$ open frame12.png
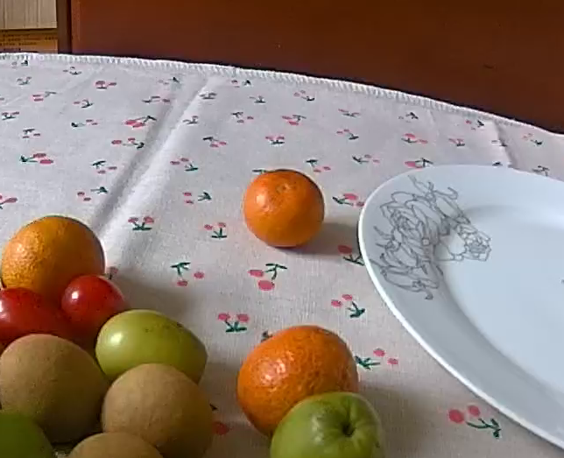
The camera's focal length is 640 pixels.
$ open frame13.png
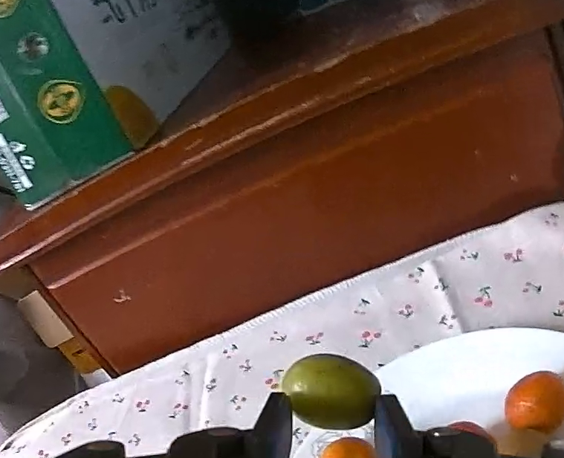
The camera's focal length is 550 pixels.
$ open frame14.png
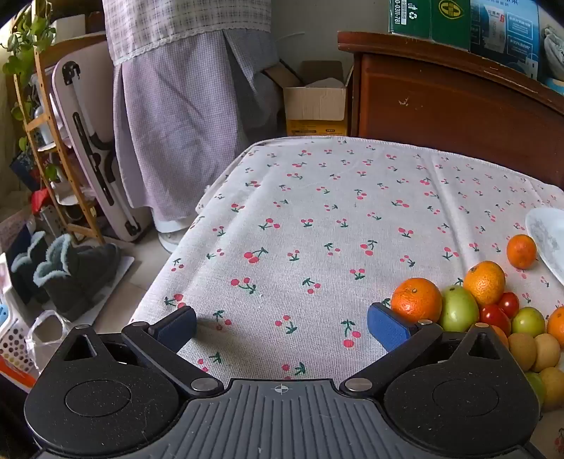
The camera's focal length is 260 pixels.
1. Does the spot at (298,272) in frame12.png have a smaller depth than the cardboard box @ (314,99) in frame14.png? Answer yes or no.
yes
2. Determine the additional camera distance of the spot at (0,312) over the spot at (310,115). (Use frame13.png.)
25.4 centimeters
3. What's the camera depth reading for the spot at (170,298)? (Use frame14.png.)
16.2 centimeters
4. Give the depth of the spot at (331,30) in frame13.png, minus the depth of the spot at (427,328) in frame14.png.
32.1 centimeters
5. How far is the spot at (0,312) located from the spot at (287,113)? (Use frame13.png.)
45.3 centimeters
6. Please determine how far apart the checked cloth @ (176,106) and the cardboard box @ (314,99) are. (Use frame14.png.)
26.1 centimeters
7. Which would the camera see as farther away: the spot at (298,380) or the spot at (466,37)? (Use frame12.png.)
the spot at (466,37)
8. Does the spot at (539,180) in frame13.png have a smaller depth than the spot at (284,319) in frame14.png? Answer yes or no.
no
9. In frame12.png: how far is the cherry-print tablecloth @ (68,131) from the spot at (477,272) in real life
21.7 centimeters
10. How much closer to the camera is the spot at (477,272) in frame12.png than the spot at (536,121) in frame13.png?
9.6 centimeters
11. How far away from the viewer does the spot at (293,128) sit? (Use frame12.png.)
36.1 centimeters
